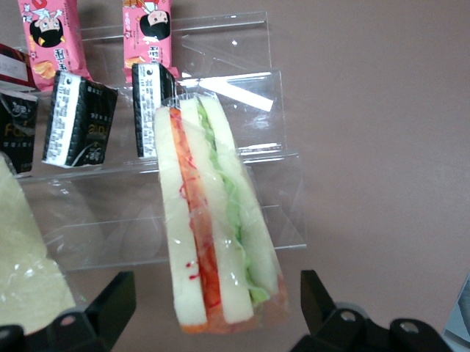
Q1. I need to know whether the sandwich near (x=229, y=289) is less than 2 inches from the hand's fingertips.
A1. Yes.

